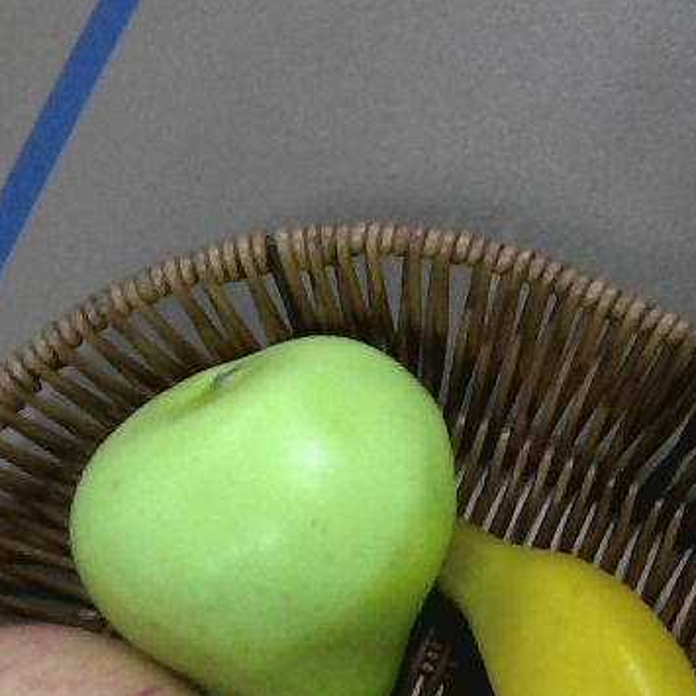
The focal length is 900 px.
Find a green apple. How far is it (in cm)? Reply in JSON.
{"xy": [265, 512], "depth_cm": 15.8}
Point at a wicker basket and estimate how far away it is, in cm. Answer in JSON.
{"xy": [626, 440], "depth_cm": 21.2}
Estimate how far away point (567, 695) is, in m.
0.16
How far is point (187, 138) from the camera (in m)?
0.24
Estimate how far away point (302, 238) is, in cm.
19.0
